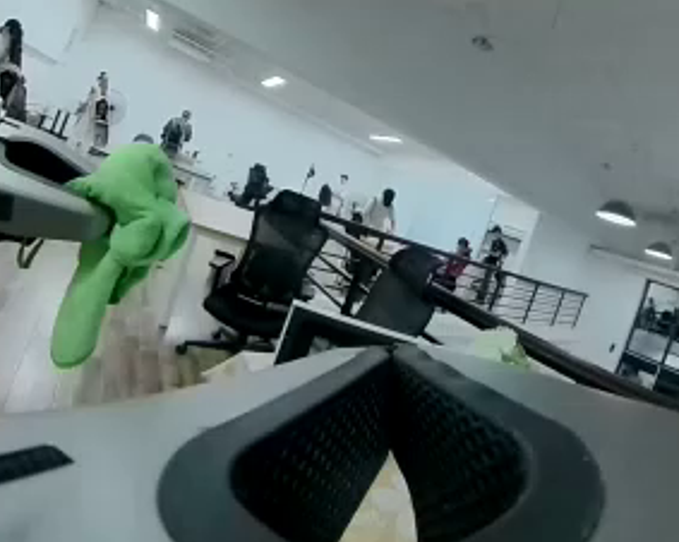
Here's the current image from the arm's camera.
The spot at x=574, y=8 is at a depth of 2.2 m.
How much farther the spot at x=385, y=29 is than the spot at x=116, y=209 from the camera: 2.8 m.
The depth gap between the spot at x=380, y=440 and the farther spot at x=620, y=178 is 4.3 m.
